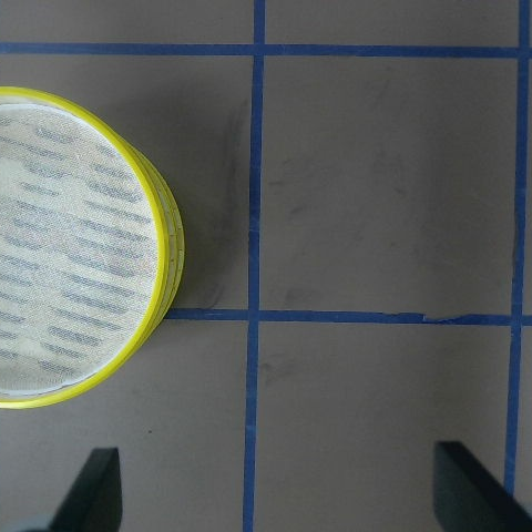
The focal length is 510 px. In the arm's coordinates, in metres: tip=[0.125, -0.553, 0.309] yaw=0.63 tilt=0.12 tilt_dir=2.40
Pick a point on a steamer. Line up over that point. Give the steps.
Steamer: pixel (14, 249)
Going straight down, the gripper lands at: (257, 337)
Error right in the image: about -0.178 m
Error up in the image: about 0.079 m
Image right, in the arm's axes = (cos(yaw), sin(yaw)) = (cos(0.63), sin(0.63)) = (0.808, 0.589)
Image up, in the arm's axes = (-sin(yaw), cos(yaw)) = (-0.589, 0.808)
Move = error right * image right + error up * image up = -0.178 * (0.808, 0.589) + 0.079 * (-0.589, 0.808) = (-0.190, -0.041) m
New position = tip + move = (0.125, -0.553) + (-0.190, -0.041) = (-0.065, -0.594) m
Length of the move = sqrt((-0.190)^2 + (-0.041)^2) = 0.194 m
Lined up to begin with (within 0.02 m)? 0.194 >= 0.02, so no
